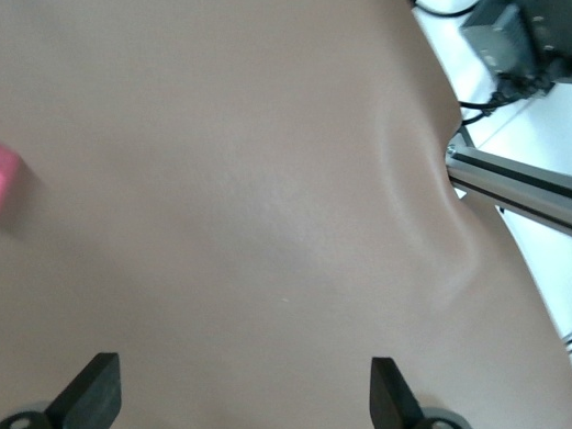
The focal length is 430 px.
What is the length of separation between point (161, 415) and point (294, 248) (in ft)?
0.881

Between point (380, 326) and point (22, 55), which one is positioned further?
point (380, 326)

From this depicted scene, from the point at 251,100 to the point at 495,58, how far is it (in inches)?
11.24

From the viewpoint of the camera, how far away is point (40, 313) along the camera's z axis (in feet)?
1.386

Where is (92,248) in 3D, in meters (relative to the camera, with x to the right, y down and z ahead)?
(-0.193, 0.034, 0.418)

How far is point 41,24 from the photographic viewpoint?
1.117 ft

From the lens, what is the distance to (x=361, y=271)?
1.795ft

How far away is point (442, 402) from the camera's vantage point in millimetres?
708

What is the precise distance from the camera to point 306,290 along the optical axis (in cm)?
52.8

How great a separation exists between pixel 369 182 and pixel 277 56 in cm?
18.0

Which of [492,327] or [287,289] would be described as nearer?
[287,289]

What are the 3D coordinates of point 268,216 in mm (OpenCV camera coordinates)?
(-20, 3, 474)

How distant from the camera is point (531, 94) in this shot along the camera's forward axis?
0.507m

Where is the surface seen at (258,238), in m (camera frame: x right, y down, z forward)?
(-0.031, 0.027, 0.479)

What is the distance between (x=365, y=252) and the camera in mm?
538

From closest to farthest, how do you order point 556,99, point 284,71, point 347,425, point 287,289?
point 284,71
point 287,289
point 556,99
point 347,425

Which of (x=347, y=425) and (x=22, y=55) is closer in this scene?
(x=22, y=55)

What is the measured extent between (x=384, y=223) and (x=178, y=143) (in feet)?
0.884

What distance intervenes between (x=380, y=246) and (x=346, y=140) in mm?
149

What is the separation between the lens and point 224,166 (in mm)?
436

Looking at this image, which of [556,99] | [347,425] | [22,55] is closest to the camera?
[22,55]

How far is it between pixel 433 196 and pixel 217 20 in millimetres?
332

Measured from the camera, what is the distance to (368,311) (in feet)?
1.891
